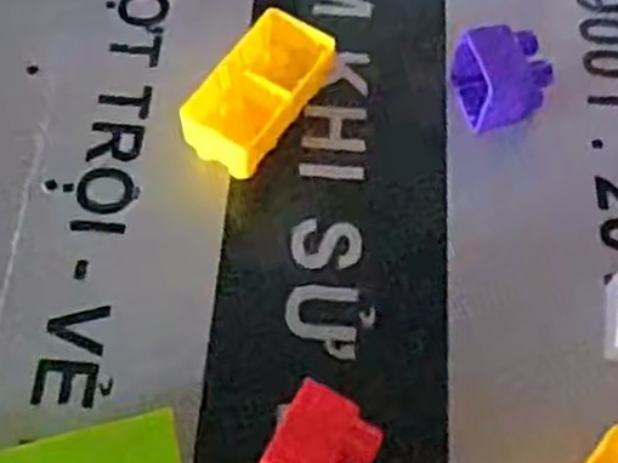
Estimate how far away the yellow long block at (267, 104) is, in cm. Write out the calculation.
Edges: (311, 24), (202, 160)
Physical span ≈ 4.4 cm
Apparent span = sqrt((311 - 202)^2 + (160 - 24)^2) = 174 px
Focal length ≈ 950 px
Distance = focal length * physical span / apparent span = 950 * 4.4 / 174 = 24.0 cm
